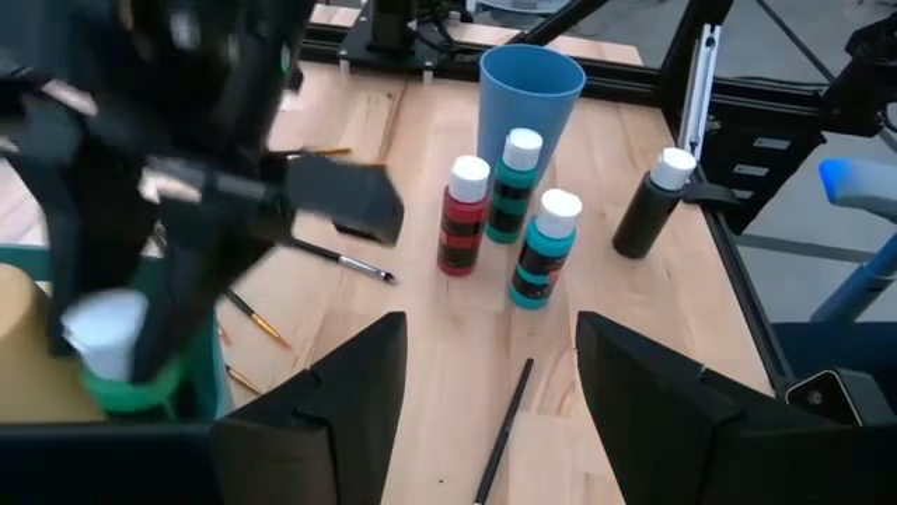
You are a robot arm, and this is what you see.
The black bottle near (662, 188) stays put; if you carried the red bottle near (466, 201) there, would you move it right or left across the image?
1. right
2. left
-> 1
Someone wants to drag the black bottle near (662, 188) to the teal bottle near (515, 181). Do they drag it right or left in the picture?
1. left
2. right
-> 1
